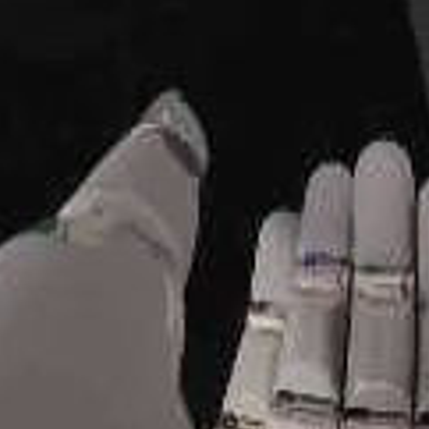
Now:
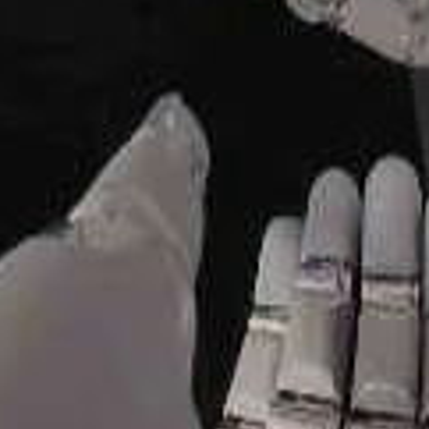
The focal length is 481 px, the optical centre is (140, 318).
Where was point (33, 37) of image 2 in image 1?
[44, 53]
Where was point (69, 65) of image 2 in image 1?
[81, 81]
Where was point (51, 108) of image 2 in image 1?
[64, 124]
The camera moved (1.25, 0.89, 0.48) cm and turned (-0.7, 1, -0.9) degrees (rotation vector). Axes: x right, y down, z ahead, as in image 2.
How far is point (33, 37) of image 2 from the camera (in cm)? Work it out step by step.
Match in image 1: (44, 53)
Lens distortion: too large to triangulate
Estimated depth ≈ 84.5 cm
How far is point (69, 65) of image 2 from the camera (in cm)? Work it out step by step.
Match in image 1: (81, 81)
Lens distortion: too large to triangulate
Estimated depth ≈ 80.9 cm
